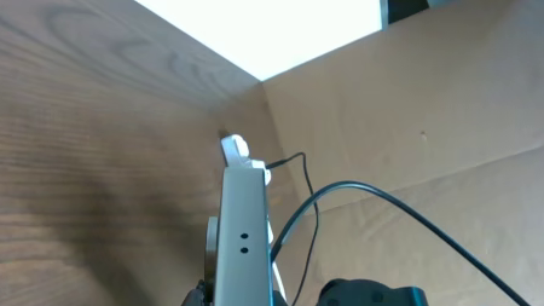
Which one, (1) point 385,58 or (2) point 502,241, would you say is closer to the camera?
(2) point 502,241

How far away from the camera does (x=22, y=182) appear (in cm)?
29.9

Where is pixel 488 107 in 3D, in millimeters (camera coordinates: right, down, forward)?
(514, -108, 970)

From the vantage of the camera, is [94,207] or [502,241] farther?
[502,241]

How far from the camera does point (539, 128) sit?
936mm

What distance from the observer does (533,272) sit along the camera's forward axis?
912 mm

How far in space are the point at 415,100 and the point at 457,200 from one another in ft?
0.869

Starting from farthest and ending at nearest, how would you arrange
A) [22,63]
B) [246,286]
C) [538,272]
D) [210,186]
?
[538,272] → [210,186] → [22,63] → [246,286]

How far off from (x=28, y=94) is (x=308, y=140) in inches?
32.25

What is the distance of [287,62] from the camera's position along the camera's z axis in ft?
3.530

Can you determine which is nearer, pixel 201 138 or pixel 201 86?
pixel 201 138

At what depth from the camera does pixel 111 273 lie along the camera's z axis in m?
0.357

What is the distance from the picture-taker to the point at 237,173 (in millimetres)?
119

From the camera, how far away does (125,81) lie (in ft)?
1.615

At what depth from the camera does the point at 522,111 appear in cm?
94.8

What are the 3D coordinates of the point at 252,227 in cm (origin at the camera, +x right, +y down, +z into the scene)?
(-0.5, 1.9, 9.9)

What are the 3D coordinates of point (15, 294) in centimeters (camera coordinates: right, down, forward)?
(-18.2, 10.0, 26.1)

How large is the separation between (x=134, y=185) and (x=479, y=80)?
34.49 inches

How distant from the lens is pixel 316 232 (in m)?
1.061

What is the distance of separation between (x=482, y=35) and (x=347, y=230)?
57.8cm

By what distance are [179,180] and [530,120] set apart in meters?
0.836

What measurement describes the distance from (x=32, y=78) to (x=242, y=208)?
0.331 m

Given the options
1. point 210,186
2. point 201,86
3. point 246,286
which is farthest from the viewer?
point 201,86
